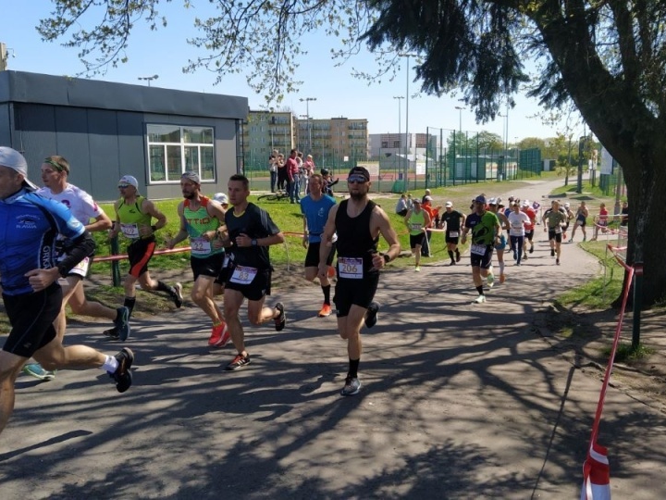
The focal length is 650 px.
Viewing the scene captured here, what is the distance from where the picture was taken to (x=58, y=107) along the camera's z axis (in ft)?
70.5

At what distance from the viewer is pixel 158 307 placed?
10.0 meters

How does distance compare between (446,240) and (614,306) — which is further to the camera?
(446,240)

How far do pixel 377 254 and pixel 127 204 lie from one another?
3734mm

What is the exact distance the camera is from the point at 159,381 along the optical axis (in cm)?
611

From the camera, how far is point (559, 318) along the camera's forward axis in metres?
9.51

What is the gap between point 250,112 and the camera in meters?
26.3

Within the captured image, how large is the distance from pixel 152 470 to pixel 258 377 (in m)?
2.11

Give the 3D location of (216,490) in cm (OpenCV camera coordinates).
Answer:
(-72, 148, 399)

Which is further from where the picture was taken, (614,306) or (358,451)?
(614,306)

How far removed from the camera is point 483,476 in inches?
167

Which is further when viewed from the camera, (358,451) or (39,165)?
(39,165)

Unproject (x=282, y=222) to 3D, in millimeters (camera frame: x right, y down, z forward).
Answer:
(-1463, -793, 18782)

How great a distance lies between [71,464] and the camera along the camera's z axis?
4311 millimetres

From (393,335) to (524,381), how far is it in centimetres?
223

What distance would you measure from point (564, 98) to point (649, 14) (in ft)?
6.32

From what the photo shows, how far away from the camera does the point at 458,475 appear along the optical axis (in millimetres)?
4242

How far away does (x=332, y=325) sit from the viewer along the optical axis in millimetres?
8821

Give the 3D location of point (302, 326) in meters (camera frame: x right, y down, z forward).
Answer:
(-0.41, 1.04, 8.79)

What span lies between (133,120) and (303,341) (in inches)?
725

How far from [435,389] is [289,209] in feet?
50.4

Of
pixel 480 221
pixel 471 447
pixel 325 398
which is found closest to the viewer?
pixel 471 447

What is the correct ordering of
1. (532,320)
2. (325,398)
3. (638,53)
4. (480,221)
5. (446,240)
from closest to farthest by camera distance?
(325,398) < (638,53) < (532,320) < (480,221) < (446,240)
